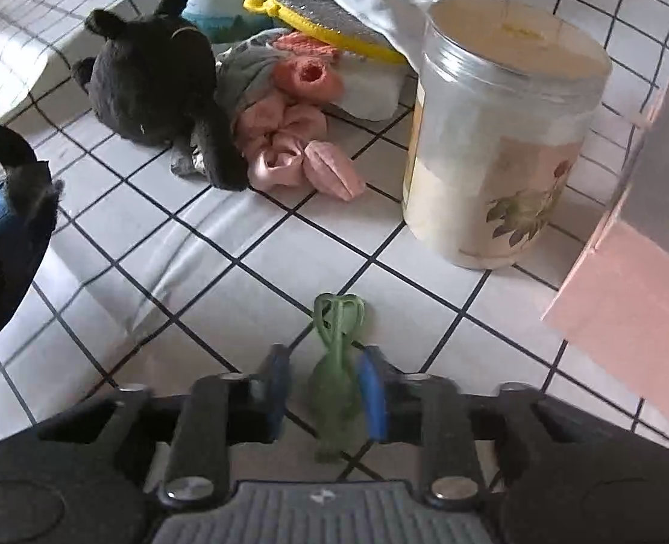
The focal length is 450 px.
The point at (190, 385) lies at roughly 16.6 centimeters from the camera.
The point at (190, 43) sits 20.4 centimeters from the camera.
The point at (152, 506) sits 5.2 centimeters from the camera.
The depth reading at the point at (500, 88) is 13.0 centimeters.
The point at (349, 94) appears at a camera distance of 23.9 centimeters.
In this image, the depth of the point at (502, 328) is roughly 18.4 centimeters.
